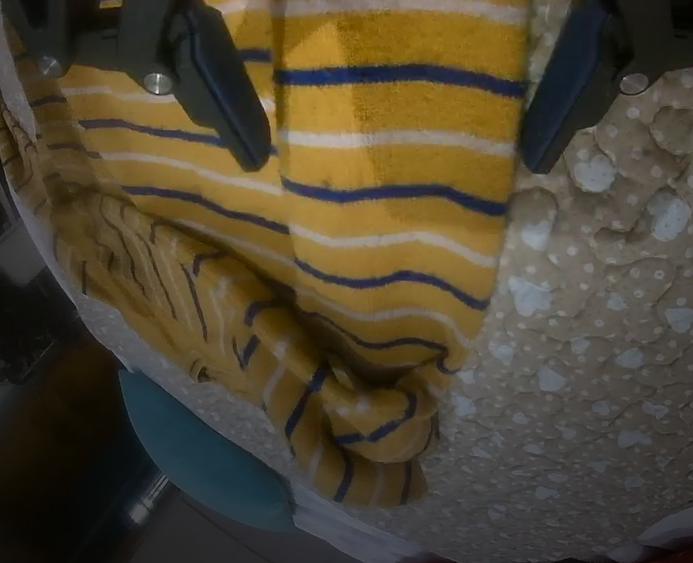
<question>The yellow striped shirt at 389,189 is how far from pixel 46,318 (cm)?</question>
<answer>238.7 centimeters</answer>
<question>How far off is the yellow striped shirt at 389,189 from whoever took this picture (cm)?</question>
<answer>12.1 centimeters</answer>
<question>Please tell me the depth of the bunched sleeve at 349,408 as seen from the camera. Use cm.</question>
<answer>17.8 centimeters</answer>
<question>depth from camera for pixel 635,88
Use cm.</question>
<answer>6.1 centimeters</answer>
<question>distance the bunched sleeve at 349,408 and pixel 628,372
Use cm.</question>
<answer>12.0 centimeters</answer>
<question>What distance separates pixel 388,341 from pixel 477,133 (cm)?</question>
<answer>10.0 centimeters</answer>
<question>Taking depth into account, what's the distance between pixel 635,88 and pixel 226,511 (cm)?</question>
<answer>85.3 centimeters</answer>
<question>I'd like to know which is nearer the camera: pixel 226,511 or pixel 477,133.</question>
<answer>pixel 477,133</answer>
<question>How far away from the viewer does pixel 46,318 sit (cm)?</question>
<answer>179.9 centimeters</answer>
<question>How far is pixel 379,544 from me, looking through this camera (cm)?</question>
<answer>72.3 centimeters</answer>
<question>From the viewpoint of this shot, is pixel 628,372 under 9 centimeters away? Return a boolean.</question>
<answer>false</answer>
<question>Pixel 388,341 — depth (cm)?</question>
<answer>17.3 centimeters</answer>
